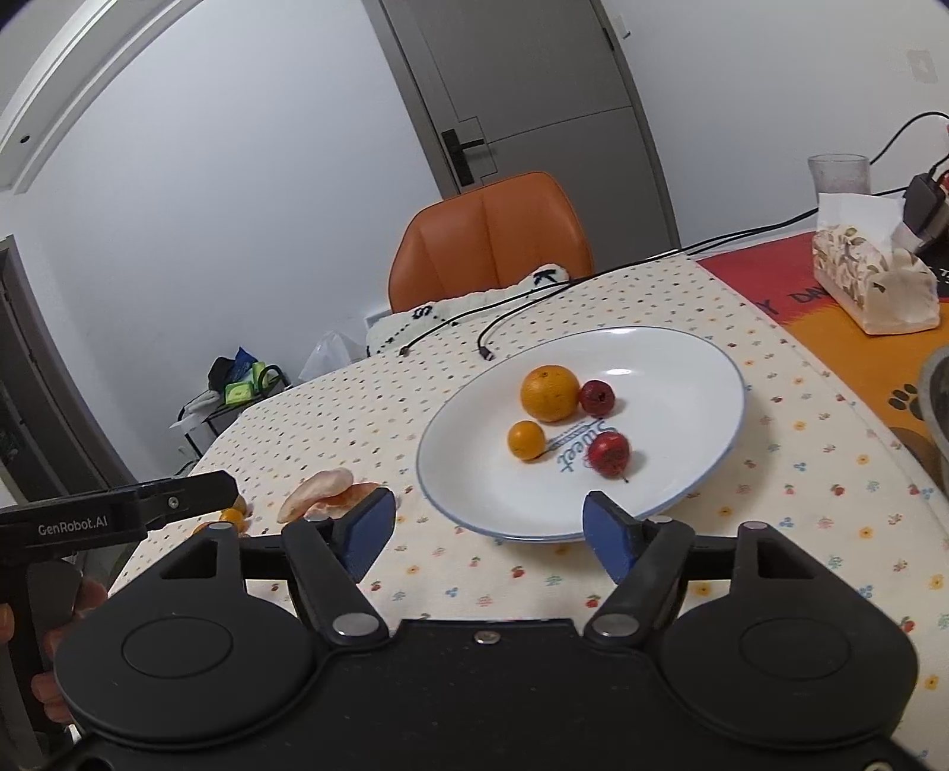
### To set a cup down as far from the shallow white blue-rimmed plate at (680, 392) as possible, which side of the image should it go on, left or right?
left

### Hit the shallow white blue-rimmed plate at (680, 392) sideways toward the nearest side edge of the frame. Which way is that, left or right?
right

